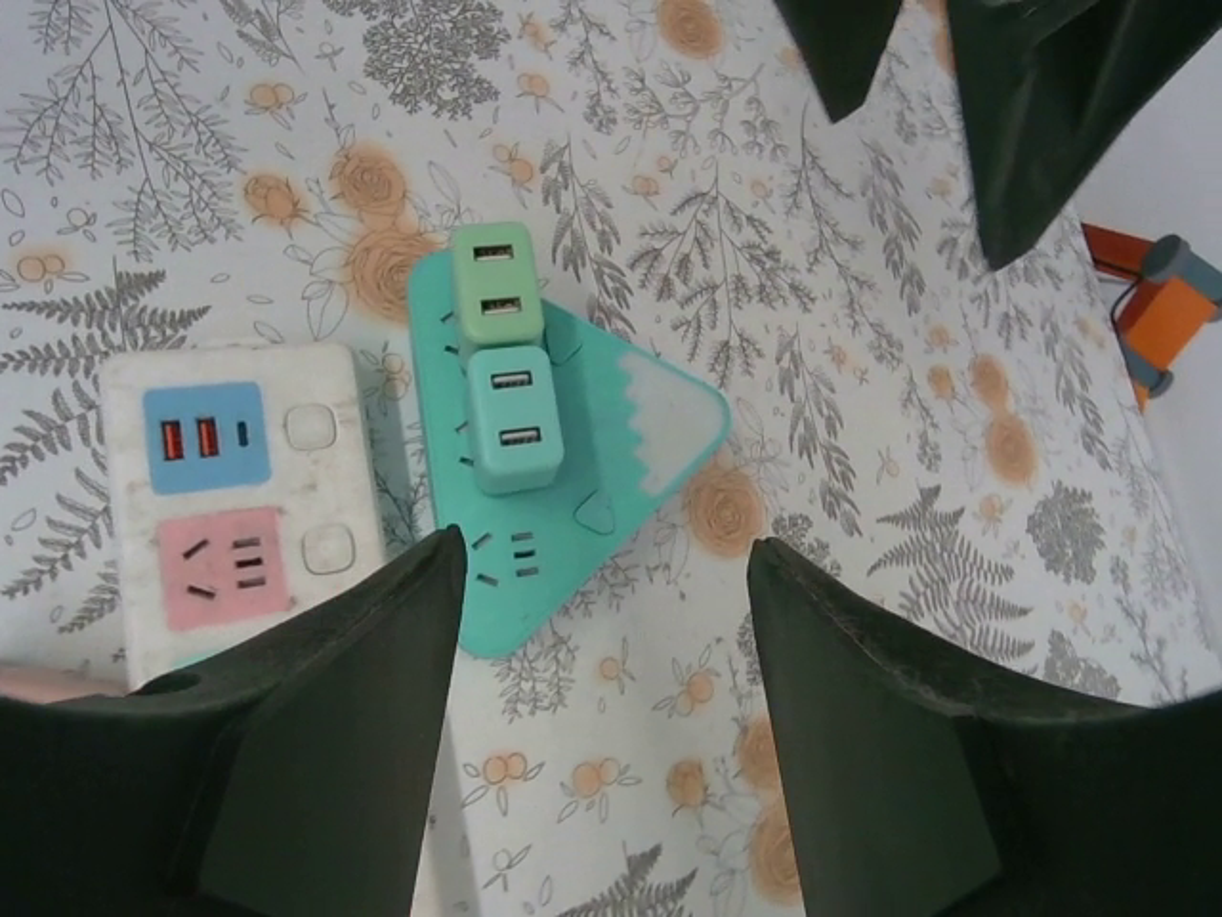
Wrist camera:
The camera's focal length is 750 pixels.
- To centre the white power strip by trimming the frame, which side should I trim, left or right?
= right
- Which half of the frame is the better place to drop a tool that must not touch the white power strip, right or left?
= right
